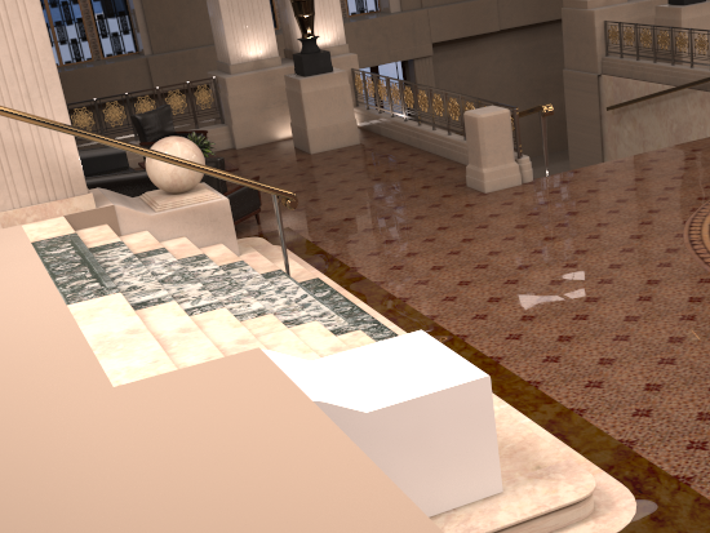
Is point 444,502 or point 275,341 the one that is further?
point 275,341

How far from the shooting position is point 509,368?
7.66 metres

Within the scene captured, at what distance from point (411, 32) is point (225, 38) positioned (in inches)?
332

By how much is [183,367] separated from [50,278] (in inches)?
76.2

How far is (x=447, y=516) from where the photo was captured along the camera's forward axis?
562 cm

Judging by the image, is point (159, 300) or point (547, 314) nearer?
point (159, 300)

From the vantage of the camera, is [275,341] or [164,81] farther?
[164,81]

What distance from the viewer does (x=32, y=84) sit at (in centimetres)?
922

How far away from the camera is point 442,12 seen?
24.1 meters

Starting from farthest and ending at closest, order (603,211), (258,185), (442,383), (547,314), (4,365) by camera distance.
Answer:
(603,211), (258,185), (547,314), (4,365), (442,383)

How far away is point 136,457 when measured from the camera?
492cm

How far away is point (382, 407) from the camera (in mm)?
5406

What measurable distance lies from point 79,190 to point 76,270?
1.79m

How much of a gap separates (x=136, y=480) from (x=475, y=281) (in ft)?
17.0

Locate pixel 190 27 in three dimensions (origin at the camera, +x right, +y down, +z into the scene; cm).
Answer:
(-311, -450, 2271)

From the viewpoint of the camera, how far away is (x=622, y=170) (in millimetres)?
12241

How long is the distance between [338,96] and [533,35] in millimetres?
11621

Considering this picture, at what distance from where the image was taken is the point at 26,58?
30.1ft

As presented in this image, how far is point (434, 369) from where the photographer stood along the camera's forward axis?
18.9 ft

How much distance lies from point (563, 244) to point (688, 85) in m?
6.61

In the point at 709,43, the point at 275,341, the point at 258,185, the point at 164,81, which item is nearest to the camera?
the point at 275,341

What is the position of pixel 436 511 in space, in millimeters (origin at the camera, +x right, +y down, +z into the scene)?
(412, 1238, 5652)

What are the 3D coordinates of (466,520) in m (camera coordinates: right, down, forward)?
(0.55, 1.26, 5.55)
